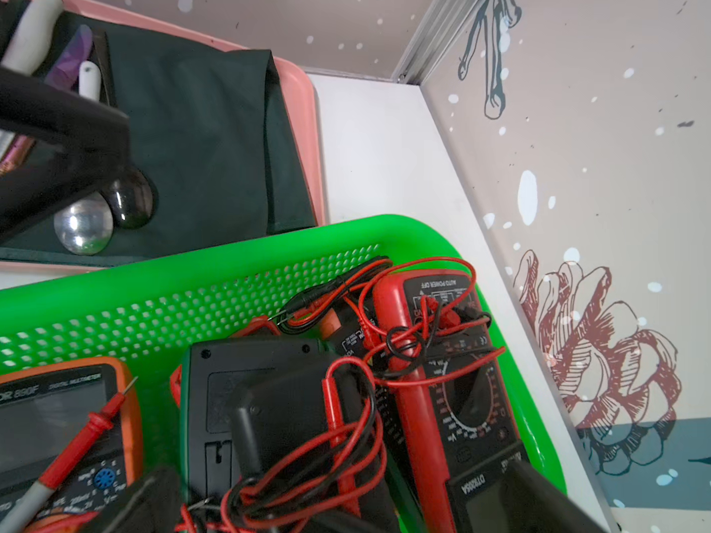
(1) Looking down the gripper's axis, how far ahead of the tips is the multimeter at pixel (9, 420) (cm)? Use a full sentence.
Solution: The approach depth from the fingertips to the multimeter at pixel (9, 420) is about 5.9 cm.
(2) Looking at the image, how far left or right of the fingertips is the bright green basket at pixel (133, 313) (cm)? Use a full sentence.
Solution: The left/right displacement of the bright green basket at pixel (133, 313) relative to the tool tip is 11.9 cm left.
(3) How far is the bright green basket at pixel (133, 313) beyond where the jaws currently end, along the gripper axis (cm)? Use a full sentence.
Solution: The bright green basket at pixel (133, 313) lies ahead of the gripper tips, along the gripper axis, by 10.4 cm.
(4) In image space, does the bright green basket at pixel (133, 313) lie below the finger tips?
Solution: No.
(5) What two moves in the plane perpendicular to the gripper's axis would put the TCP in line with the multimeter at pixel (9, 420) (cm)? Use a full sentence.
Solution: To center the multimeter at pixel (9, 420) on the tool axis, the gripper moves 16.5 cm left and 4.4 cm down.
